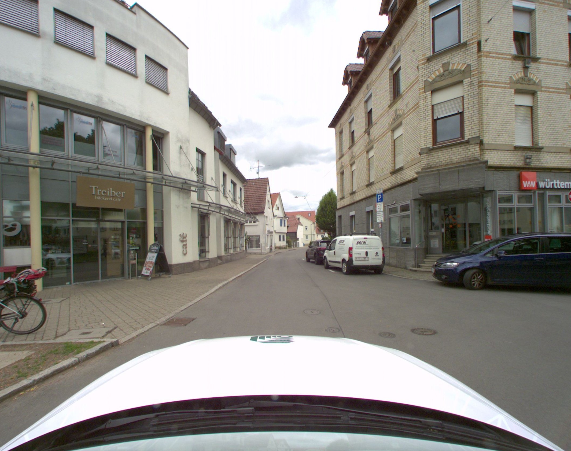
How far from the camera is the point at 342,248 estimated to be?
11.9 meters

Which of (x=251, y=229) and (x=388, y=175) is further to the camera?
(x=251, y=229)

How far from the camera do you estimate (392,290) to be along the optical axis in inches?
301

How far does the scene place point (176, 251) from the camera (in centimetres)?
1137

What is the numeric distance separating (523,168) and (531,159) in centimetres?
73

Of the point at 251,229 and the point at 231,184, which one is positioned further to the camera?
the point at 251,229

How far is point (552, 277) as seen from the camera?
7227mm

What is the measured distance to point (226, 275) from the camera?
11.3 meters

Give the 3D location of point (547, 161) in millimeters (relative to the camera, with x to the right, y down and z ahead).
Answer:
(10165, -2454, 11036)

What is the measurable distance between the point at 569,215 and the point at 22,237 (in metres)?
20.9

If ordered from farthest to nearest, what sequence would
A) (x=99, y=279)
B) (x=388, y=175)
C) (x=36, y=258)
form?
(x=388, y=175) > (x=99, y=279) > (x=36, y=258)

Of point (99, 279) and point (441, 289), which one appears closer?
point (441, 289)

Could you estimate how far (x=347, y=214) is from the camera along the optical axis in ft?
66.7

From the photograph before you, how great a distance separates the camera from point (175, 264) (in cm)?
1116

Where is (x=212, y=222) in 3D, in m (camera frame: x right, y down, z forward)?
(-4.37, -0.15, 15.01)

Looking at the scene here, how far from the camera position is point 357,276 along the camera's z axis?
35.1 feet

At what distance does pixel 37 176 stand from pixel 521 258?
1431cm

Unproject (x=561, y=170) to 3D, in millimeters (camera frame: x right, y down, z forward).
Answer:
(10683, -2086, 11027)

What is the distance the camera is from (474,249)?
904 cm

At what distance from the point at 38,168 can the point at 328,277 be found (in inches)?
407

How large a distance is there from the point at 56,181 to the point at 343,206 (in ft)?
60.1

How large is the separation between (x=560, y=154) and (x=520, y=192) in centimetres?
265

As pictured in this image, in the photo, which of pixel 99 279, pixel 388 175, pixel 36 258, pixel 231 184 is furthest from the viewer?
pixel 231 184
